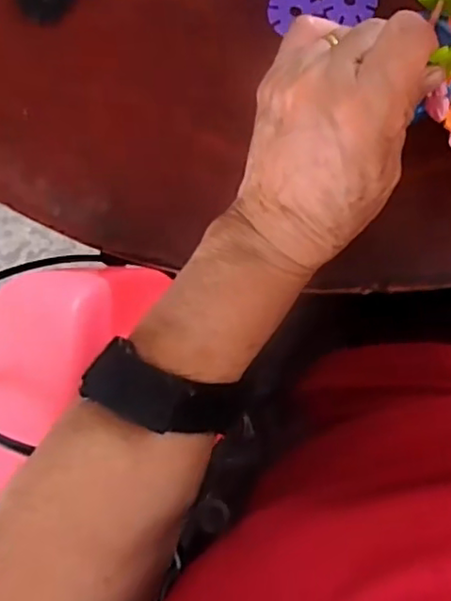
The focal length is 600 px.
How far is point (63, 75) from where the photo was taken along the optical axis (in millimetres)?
348

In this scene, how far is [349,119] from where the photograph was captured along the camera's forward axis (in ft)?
0.717

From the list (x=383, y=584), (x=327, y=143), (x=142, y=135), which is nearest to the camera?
(x=383, y=584)

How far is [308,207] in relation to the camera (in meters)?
0.245

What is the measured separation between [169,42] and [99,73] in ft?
0.143

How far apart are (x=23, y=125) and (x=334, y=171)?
0.200 m

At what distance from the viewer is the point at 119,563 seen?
248mm

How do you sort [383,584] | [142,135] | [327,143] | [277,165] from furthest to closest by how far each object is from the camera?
[142,135] > [277,165] > [327,143] > [383,584]

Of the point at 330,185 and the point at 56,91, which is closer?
the point at 330,185

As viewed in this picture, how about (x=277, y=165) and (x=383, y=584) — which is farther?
(x=277, y=165)

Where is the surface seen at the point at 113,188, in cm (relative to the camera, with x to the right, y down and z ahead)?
(-6.0, -6.4, 34.2)

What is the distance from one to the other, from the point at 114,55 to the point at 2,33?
0.064 metres

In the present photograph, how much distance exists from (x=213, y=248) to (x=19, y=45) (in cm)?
18.4

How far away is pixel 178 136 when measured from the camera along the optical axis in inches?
13.15

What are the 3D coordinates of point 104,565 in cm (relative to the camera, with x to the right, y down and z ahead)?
(-4.3, 9.7, 24.7)

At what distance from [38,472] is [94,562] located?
1.65 inches

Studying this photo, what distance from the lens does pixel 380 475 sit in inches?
9.04

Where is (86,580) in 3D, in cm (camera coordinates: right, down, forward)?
(-4.9, 10.1, 24.4)

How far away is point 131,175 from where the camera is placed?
0.339 meters

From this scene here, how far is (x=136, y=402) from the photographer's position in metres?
0.252

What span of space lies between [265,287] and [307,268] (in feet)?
0.067

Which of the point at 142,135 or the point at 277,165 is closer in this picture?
the point at 277,165

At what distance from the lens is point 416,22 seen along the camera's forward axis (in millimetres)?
210
